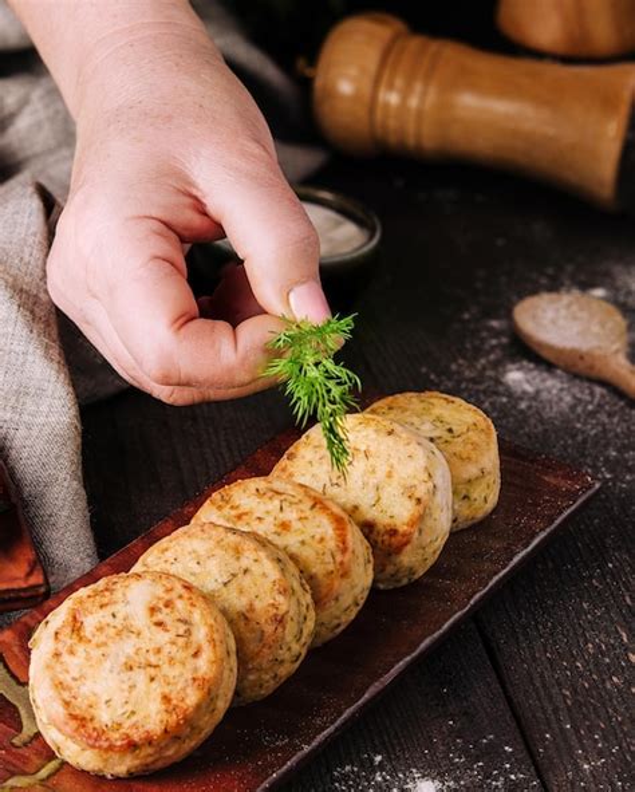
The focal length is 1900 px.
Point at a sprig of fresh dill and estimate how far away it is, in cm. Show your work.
Position in the image: (318, 378)
Edge pixels: (302, 320), (342, 472)
Apparent size = sqrt((342 - 302)**2 + (472 - 320)**2) = 157 px
Physical size ~ 4.6 cm
Distance from the camera = focal length * physical size / apparent size = 1900 * 4.6 / 157 = 55.7 cm
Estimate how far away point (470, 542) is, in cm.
60.1
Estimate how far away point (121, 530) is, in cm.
65.0
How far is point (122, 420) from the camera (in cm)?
71.5
